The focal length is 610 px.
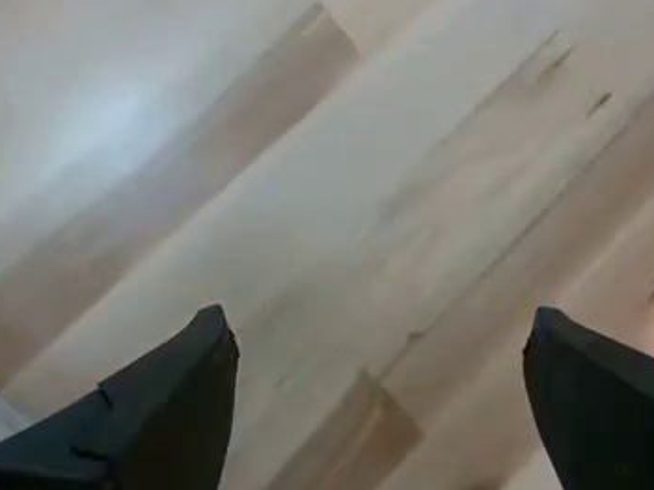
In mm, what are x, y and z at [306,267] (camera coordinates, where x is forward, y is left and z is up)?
(237, 8, -9)

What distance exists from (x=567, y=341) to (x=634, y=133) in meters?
0.217

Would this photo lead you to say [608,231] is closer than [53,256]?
No

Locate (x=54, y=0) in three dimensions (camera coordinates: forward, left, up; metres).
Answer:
(0.210, 0.096, 0.086)

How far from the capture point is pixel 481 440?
0.259m

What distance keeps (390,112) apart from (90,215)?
12.1cm

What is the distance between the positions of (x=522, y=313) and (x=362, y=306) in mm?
72

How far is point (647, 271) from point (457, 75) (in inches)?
4.96

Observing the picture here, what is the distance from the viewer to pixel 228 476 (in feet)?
0.765

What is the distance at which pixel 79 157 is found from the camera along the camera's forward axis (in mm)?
215

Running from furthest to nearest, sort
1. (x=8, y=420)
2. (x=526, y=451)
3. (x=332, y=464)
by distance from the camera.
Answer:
1. (x=526, y=451)
2. (x=332, y=464)
3. (x=8, y=420)

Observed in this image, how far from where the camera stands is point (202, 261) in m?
0.227

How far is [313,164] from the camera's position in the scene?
0.236m

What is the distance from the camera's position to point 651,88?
0.889 feet

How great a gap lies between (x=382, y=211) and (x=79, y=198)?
115mm

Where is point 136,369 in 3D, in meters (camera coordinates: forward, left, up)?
(0.081, 0.025, -0.017)

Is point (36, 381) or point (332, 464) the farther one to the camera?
point (332, 464)

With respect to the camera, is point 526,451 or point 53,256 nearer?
point 53,256

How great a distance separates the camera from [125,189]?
21.9cm

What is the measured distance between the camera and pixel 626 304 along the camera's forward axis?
27.3cm

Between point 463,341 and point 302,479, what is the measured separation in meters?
0.086

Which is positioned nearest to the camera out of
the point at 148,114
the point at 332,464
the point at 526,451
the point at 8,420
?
the point at 8,420

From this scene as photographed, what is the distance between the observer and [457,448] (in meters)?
0.256
